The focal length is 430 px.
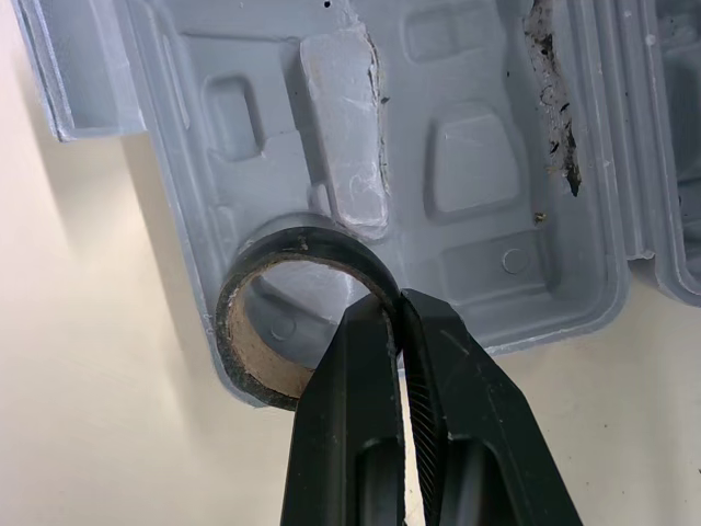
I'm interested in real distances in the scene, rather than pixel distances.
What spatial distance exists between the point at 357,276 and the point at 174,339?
68 mm

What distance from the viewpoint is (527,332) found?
0.113 m

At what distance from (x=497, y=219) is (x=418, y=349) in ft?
0.202

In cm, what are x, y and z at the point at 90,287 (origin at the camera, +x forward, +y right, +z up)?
(12.3, -7.7, -0.7)

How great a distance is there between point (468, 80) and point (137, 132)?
0.086m

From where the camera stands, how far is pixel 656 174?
0.354 ft

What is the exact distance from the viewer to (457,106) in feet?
0.381

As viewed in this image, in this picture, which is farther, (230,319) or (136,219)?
(136,219)

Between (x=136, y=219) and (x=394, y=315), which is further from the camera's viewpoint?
(x=136, y=219)

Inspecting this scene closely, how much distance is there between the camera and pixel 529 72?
115 millimetres

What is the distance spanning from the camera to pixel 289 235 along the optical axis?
0.293 feet

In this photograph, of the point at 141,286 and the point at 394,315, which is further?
the point at 141,286

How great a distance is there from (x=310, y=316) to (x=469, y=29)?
0.283 feet

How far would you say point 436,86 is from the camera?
0.116 metres

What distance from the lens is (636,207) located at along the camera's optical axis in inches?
4.31

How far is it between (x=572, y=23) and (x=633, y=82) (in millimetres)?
21

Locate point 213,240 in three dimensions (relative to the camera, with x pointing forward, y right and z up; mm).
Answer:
(109, -36, 6)

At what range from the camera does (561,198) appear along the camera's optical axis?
0.383 feet

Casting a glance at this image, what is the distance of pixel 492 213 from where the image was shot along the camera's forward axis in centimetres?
12.0

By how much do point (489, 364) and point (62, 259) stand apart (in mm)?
119

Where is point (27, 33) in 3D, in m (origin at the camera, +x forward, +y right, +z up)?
(0.095, -0.073, 0.051)
